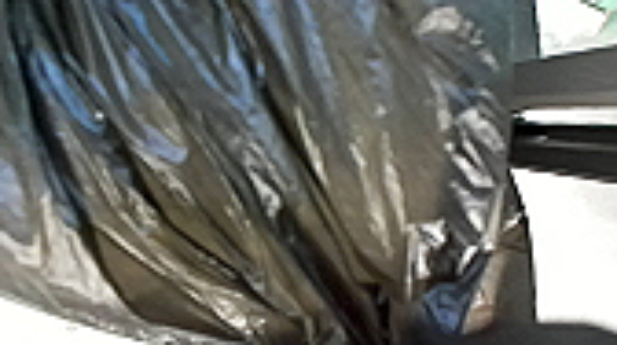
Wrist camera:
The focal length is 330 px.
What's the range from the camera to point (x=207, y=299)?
roughly 14.5 centimeters
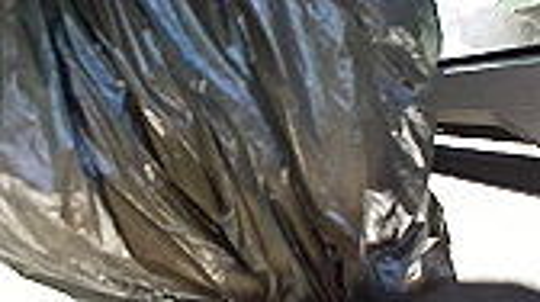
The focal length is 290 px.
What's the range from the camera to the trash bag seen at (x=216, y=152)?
roughly 12.9 centimeters
